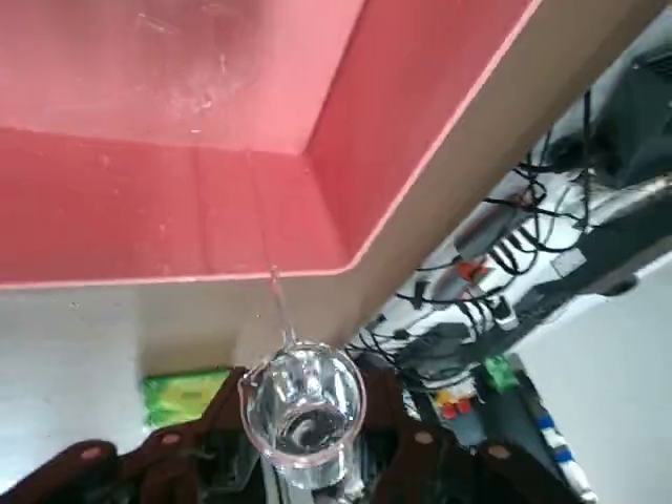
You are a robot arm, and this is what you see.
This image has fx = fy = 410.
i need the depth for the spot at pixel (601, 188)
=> 464 mm
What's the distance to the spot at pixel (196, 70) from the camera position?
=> 230 mm
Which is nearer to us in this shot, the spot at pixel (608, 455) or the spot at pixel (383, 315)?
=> the spot at pixel (383, 315)
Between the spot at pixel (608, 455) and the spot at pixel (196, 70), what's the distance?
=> 1711 mm
